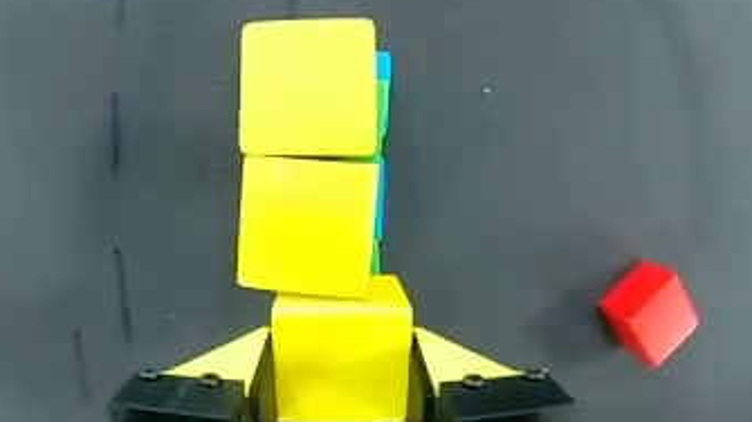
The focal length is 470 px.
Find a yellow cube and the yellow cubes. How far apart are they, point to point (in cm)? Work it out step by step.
Yellow cube: at (342, 360), depth ≈ 10.1 cm
Yellow cubes: at (308, 84), depth ≈ 10.2 cm
Offset in the image plane ≈ 6.3 cm
Depth offset = 10.2 − 10.1 = 0.1 cm
Distance = √(offset in the image plane² + depth offset²) = √(6.3² + 0.1²) = 6.3 cm
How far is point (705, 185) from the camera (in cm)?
17.7
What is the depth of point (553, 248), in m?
0.184
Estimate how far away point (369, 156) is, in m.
0.103
